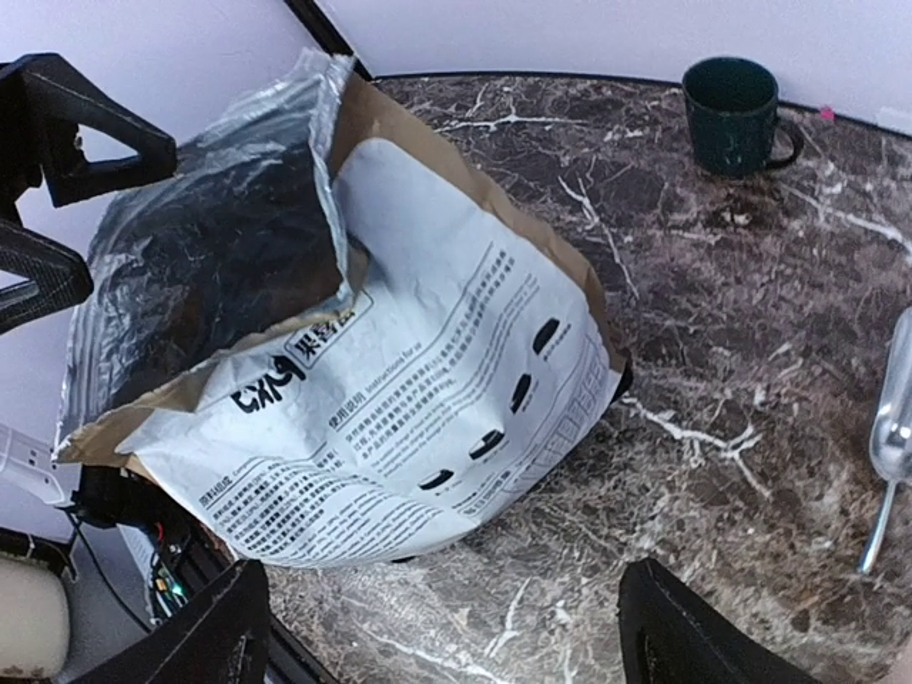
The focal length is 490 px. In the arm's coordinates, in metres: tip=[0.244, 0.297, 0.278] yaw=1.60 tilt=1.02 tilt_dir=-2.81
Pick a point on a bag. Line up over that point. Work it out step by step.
Bag: at (362, 435)
Where the gripper would land: (613, 578)
Offset right in the picture ≈ -0.070 m
Offset up in the picture ≈ 0.063 m
Picture right, in the arm's axes = (cos(yaw), sin(yaw)) = (cos(1.60), sin(1.60)) = (-0.029, 1.000)
Picture up, in the arm's axes = (-sin(yaw), cos(yaw)) = (-1.000, -0.029)
Move = offset right × picture right + offset up × picture up = -0.070 × (-0.029, 1.000) + 0.063 × (-1.000, -0.029) = (-0.061, -0.072) m
Goal = tip + move = (0.244, 0.297) + (-0.061, -0.072) = (0.183, 0.225) m
Length of the move = √((-0.061)² + (-0.072)²) = 0.094 m
Lined up before moving (within 0.02 m)? 0.094 ≥ 0.02, so no
